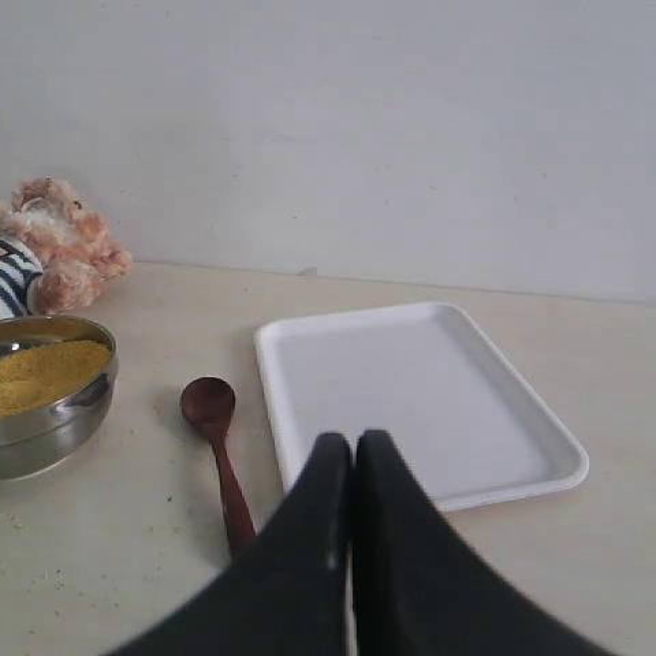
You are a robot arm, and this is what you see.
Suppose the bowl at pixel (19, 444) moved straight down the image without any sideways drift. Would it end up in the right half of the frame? no
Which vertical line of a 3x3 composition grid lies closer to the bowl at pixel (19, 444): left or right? left
